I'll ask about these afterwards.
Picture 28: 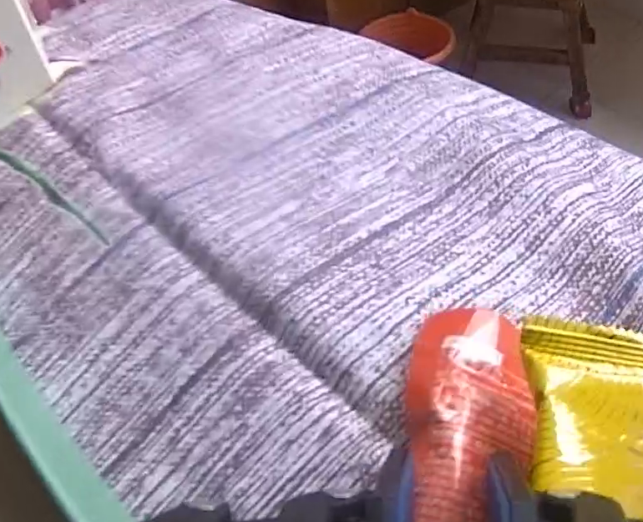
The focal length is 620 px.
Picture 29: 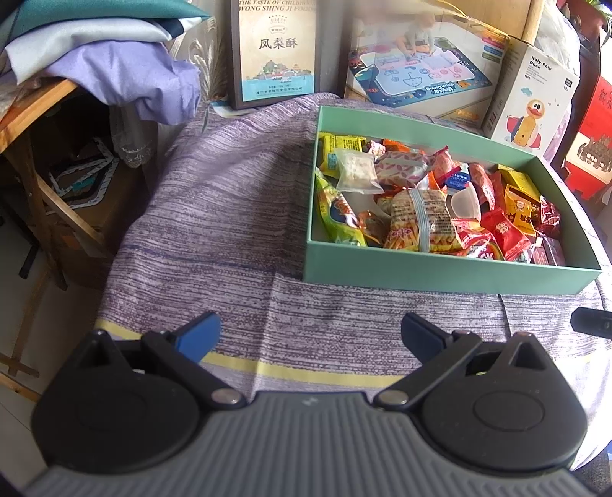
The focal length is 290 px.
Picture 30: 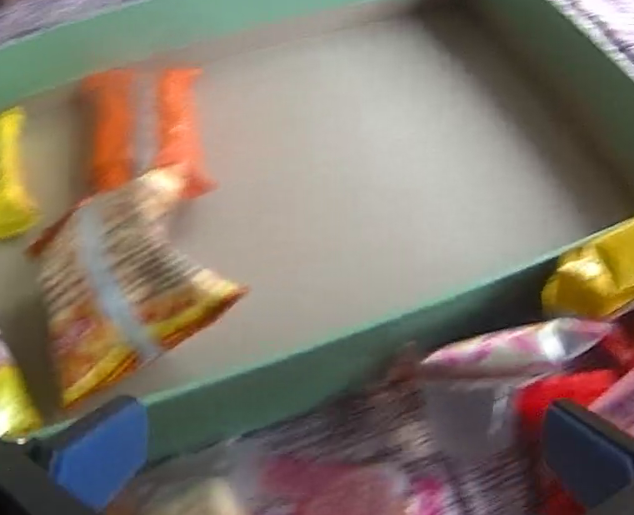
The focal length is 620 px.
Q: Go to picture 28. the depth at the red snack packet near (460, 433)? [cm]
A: 14.0
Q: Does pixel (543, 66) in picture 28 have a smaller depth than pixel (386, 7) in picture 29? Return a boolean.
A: False
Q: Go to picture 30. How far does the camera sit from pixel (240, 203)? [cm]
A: 30.3
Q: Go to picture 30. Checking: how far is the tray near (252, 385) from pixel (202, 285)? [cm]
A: 4.3
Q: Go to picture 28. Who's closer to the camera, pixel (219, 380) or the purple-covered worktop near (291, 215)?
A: pixel (219, 380)
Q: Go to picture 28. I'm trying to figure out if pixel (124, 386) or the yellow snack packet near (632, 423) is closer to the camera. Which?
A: yellow snack packet near (632, 423)
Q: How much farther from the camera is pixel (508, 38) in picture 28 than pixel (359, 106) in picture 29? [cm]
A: 60.5
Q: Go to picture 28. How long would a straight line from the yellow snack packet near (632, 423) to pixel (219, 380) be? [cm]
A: 13.2
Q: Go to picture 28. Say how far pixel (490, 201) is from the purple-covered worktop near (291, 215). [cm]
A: 8.1
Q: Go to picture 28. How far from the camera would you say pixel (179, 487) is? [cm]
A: 19.0
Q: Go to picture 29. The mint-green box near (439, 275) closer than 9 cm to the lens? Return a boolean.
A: False
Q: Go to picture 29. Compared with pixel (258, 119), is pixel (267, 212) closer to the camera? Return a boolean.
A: True
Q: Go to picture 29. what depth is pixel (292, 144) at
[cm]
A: 36.6
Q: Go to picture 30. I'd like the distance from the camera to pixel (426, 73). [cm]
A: 35.7
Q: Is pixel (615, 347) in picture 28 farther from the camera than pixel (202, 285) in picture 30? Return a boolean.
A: False
